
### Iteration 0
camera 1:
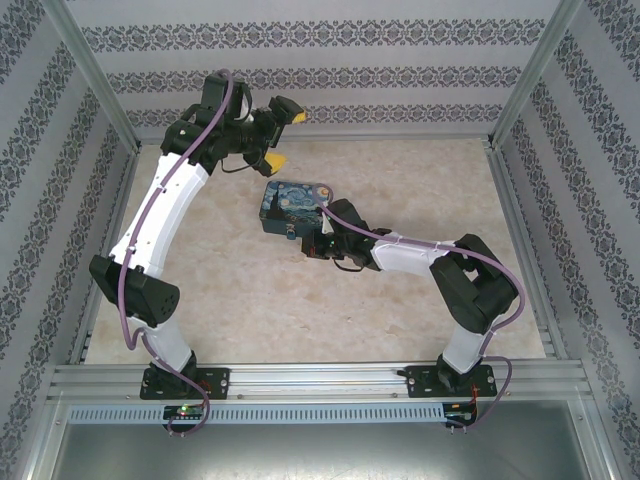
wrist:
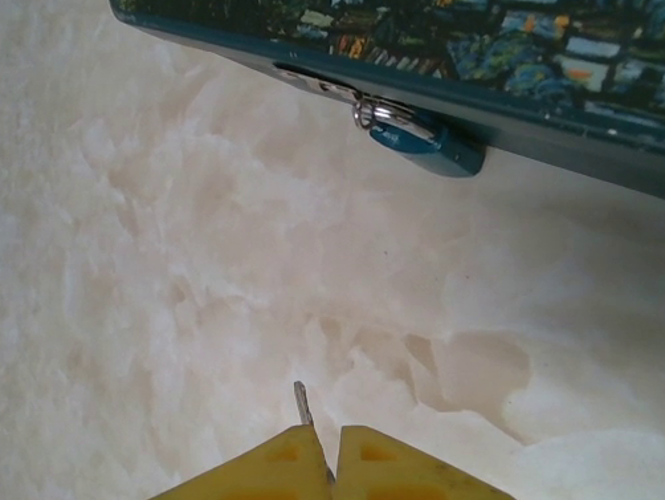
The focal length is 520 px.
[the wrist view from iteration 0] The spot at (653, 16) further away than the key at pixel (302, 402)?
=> No.

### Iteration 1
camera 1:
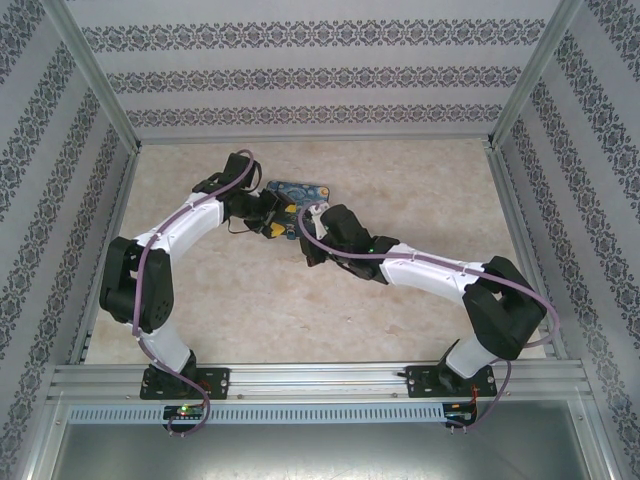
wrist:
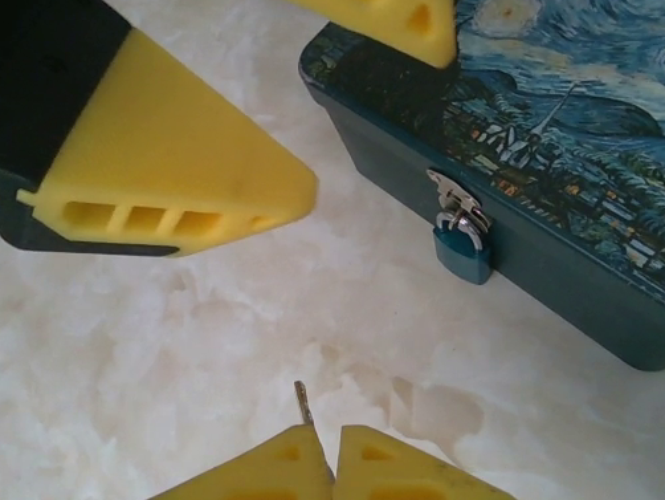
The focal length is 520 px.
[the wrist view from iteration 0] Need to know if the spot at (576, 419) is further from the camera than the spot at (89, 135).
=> No.

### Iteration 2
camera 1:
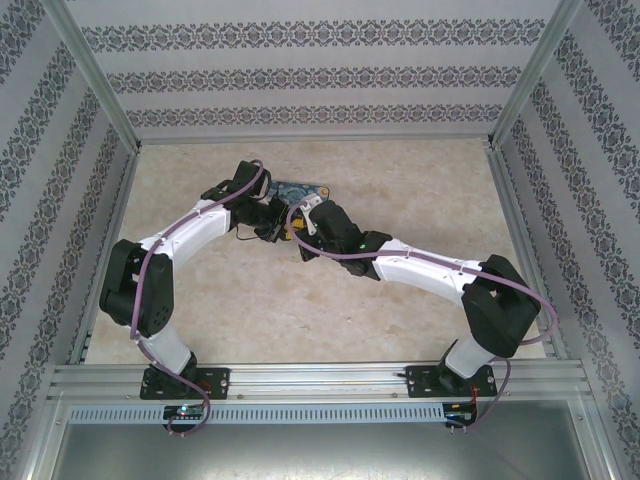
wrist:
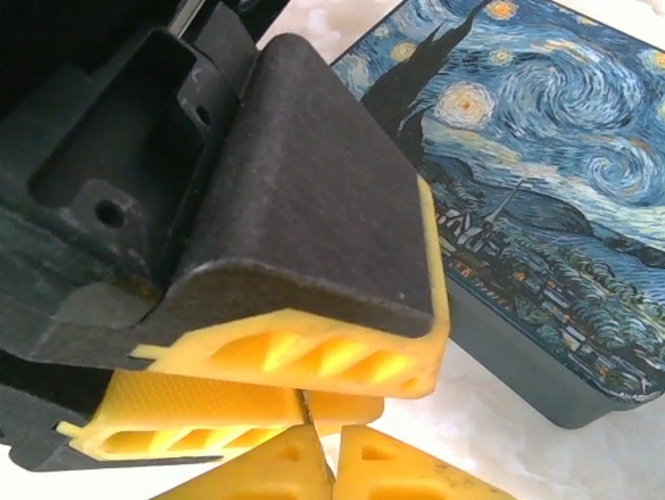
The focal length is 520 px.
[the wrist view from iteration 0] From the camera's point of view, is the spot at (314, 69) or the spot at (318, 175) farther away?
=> The spot at (318, 175).
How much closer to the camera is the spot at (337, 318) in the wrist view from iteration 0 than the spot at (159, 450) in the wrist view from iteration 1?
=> 2.2 inches.
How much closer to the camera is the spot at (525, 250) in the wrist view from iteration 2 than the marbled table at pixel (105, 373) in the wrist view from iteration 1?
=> 3.6 inches.
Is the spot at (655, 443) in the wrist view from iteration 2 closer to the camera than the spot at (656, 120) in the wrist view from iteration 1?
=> No.
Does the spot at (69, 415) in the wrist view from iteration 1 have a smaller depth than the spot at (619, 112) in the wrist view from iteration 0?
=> No.
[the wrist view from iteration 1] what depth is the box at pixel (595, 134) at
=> Roughly 6.2 inches.
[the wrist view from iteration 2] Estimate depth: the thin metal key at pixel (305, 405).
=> Roughly 3.9 inches.
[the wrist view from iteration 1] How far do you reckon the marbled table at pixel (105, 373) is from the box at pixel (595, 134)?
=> Roughly 9.8 inches.
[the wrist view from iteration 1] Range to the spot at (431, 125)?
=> Roughly 7.0 inches.
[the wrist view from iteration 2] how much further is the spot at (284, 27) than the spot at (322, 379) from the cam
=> Roughly 10.8 inches.
